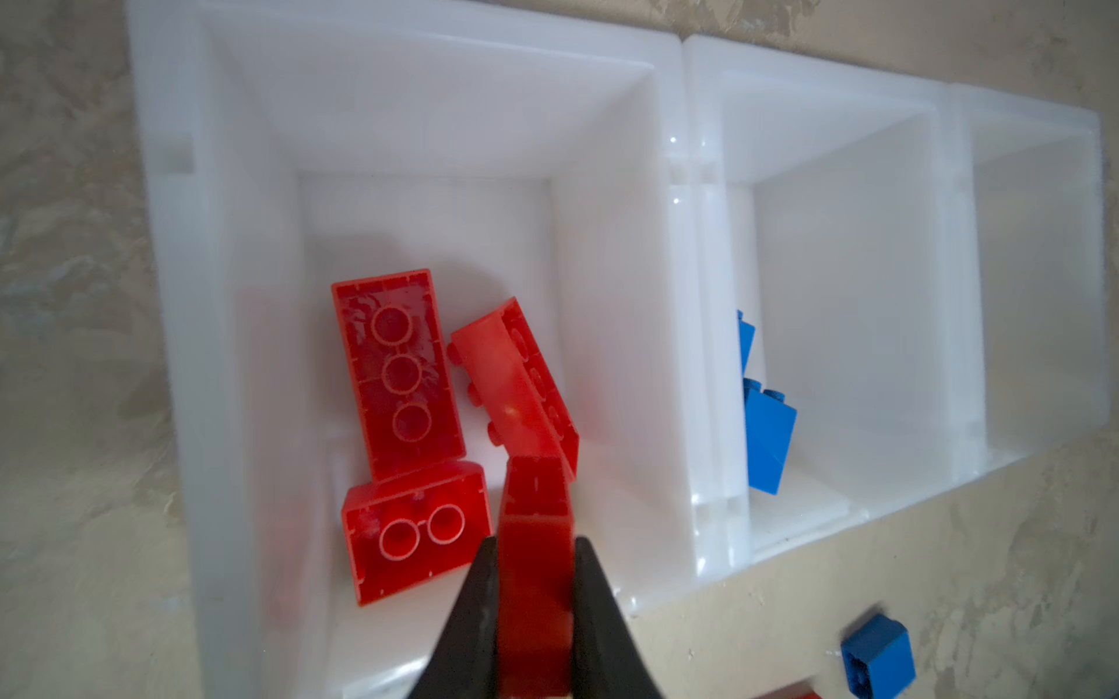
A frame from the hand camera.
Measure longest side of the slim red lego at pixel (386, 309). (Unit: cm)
6.3 cm
